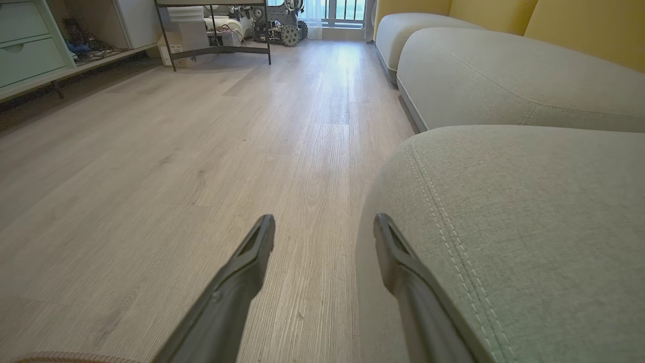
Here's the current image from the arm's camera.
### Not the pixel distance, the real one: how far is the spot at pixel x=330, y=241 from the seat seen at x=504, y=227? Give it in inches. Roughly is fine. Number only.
18

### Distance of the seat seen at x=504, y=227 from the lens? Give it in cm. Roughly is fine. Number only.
17

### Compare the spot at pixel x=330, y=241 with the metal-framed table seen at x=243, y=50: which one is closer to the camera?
spot at pixel x=330, y=241

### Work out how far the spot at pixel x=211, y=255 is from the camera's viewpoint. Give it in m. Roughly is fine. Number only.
0.58

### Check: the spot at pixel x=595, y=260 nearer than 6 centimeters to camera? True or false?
false

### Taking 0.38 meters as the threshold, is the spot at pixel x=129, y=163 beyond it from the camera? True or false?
true

